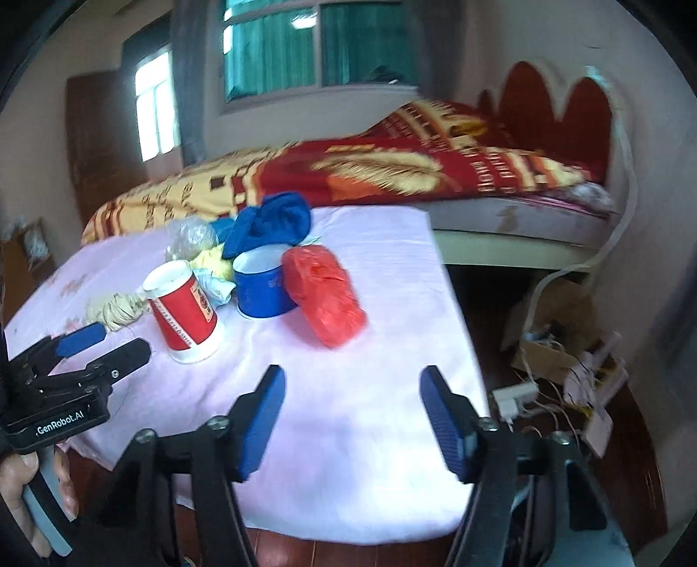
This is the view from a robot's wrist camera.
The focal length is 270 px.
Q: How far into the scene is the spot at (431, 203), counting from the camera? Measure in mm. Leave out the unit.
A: 562
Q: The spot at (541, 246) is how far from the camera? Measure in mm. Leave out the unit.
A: 611
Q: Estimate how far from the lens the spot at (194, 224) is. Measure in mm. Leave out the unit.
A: 281
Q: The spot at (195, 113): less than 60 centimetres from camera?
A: No.
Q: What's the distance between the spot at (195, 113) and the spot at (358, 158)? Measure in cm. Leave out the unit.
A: 191.8
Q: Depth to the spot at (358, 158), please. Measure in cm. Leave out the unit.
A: 57.8
